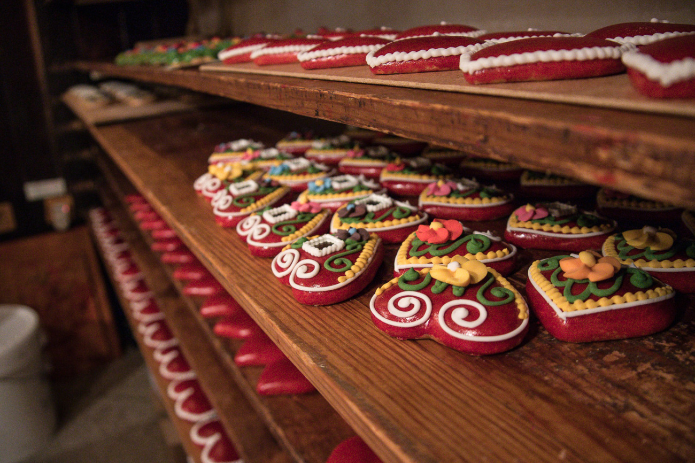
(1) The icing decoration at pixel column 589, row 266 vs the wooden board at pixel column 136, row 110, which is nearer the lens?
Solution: The icing decoration.
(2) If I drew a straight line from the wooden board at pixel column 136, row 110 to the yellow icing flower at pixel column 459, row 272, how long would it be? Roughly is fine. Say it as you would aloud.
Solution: Eighty-four centimetres.
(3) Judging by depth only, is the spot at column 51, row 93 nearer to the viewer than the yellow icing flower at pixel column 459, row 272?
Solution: No.
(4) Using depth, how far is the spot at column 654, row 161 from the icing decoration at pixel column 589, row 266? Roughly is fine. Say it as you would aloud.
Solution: Thirteen centimetres.
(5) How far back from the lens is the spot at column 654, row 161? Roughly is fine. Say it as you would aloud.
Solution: Twenty centimetres.
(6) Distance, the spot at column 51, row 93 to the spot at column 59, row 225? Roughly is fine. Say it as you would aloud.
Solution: Twenty-eight centimetres.
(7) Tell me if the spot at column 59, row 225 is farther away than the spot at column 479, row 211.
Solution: Yes.
